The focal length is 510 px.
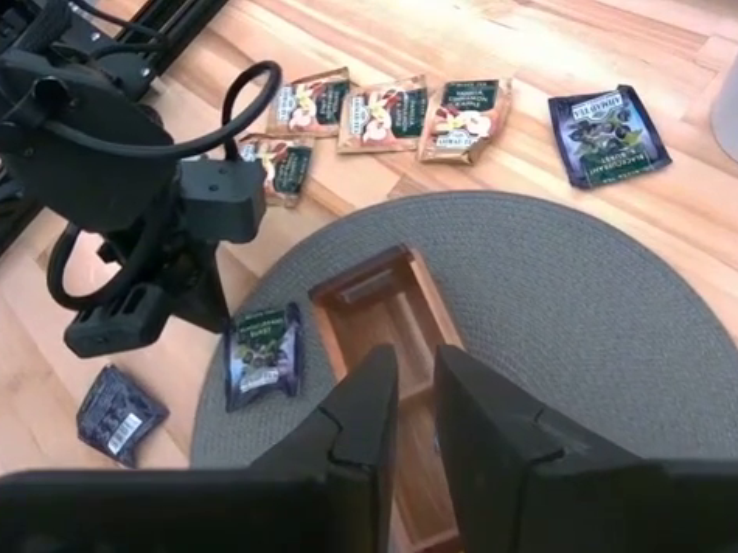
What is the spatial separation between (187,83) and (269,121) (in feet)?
0.432

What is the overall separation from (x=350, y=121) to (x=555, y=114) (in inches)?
6.48

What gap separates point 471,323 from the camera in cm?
34.6

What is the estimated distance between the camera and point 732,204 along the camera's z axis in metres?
0.321

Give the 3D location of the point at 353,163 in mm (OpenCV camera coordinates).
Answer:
(-13, -94, 421)

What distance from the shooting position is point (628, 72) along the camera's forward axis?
0.373 m

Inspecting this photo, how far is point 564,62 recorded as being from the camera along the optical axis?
392 millimetres

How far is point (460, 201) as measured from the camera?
0.379 meters

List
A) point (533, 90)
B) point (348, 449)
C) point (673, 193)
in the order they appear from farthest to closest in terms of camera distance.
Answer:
point (533, 90), point (673, 193), point (348, 449)

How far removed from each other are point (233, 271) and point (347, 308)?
0.128 meters

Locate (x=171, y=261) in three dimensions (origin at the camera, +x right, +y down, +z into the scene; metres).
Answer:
(-0.122, -0.009, 0.311)

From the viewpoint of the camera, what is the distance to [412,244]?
1.243 feet

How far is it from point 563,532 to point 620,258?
0.315m

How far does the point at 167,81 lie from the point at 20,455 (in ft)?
1.254

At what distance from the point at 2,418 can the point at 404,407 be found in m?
0.373

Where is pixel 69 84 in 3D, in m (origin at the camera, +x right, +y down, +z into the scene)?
(-0.121, -0.077, 0.202)

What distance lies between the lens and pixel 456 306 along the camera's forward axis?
13.90 inches

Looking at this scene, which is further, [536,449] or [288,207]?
[288,207]

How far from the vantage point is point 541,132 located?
1.243ft

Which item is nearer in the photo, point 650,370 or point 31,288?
point 650,370

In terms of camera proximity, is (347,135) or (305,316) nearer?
(305,316)

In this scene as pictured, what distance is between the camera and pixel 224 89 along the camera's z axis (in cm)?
49.8

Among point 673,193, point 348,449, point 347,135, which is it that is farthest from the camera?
point 347,135
